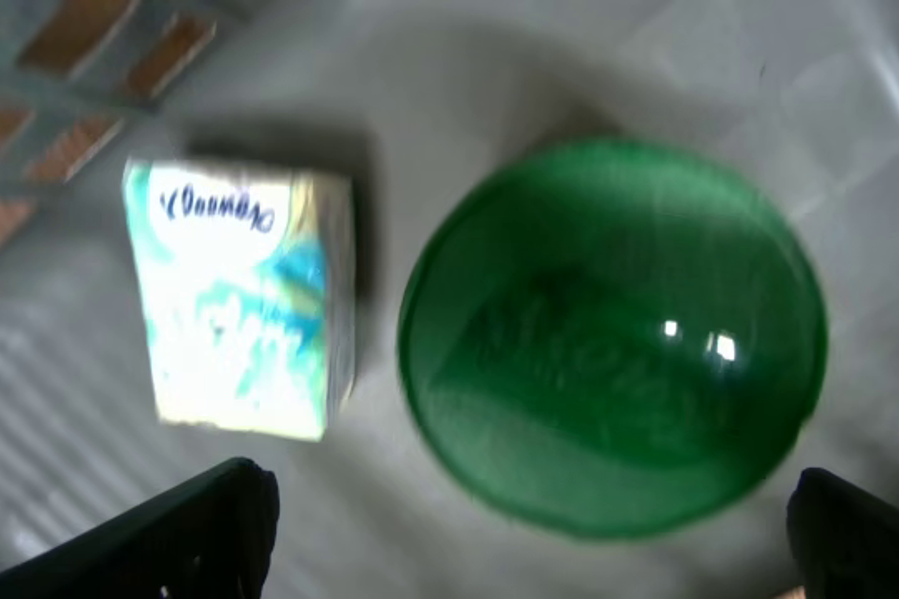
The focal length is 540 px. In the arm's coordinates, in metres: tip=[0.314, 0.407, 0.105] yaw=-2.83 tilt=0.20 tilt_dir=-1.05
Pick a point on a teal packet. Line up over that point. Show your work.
Teal packet: pixel (243, 243)
Going straight down, the gripper lands at: (523, 492)
Offset right in the picture ≈ -0.074 m
Offset up in the picture ≈ 0.035 m
Picture right, in the arm's axes = (cos(yaw), sin(yaw)) = (cos(-2.83), sin(-2.83)) = (-0.952, -0.307)
Picture up, in the arm's axes = (-sin(yaw), cos(yaw)) = (0.307, -0.952)
Move = offset right × picture right + offset up × picture up = -0.074 × (-0.952, -0.307) + 0.035 × (0.307, -0.952) = (0.081, -0.011) m
Goal = tip + move = (0.314, 0.407) + (0.081, -0.011) = (0.395, 0.396) m
Distance to move = √(0.081² + (-0.011)²) = 0.082 m
Already lined up (within 0.02 m)? 0.082 ≥ 0.02, so no
